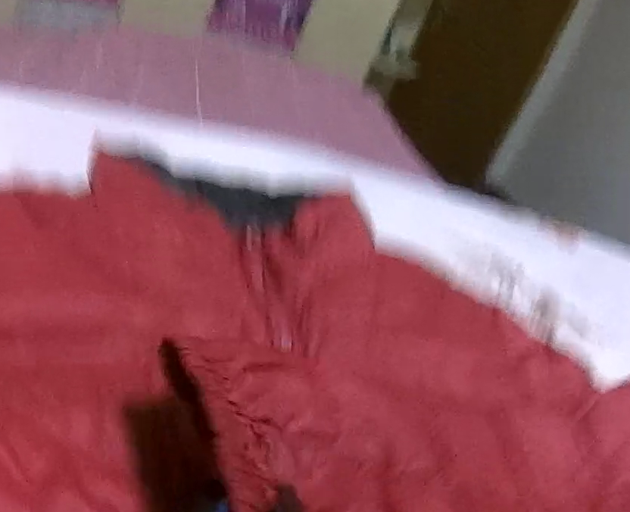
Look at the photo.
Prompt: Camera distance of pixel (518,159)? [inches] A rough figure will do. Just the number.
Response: 126

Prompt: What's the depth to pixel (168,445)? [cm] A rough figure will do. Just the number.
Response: 18

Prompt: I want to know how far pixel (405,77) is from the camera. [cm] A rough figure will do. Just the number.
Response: 282

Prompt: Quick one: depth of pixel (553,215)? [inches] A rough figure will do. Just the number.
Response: 113

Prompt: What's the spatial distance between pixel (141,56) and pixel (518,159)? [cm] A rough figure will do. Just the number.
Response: 242

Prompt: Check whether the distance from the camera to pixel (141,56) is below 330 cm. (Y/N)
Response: Y.

